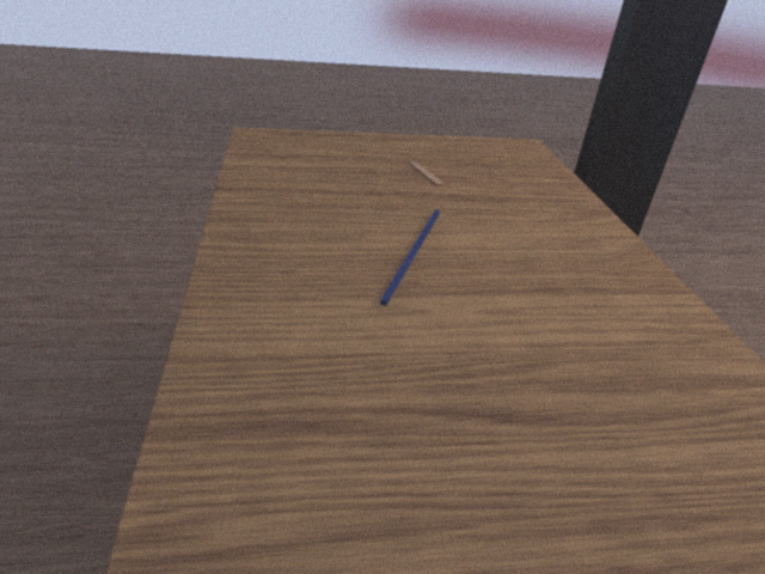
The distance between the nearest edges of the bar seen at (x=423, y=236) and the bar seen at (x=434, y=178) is 11.6 cm.
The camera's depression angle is 34°.
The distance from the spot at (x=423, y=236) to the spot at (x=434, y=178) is 24.1 cm.
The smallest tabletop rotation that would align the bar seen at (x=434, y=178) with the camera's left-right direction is 64°.
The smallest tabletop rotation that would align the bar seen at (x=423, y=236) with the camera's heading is 15°.
